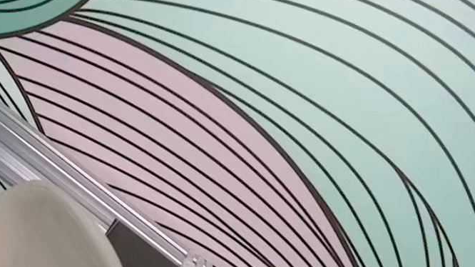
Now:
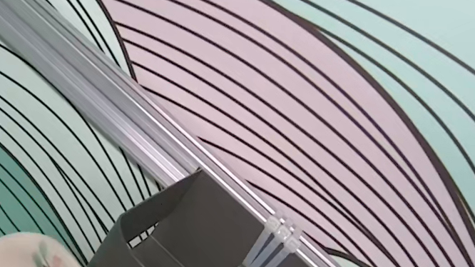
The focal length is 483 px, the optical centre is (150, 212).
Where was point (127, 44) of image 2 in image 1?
[31, 97]
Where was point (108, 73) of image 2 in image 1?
[11, 126]
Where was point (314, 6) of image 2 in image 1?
[207, 64]
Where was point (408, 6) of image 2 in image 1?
[284, 66]
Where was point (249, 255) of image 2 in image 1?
out of view
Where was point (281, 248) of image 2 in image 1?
out of view
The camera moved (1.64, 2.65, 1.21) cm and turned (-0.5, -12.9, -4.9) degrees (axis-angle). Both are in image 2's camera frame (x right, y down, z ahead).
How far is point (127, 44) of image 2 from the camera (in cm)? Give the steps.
Match in image 1: (31, 97)
Lens distortion: small, but non-square pixels can throw off triangulation
Depth by eye: about 33.3 cm
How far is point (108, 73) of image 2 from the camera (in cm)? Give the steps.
Match in image 1: (11, 126)
Lens distortion: small, but non-square pixels can throw off triangulation
Depth by eye: about 31.3 cm
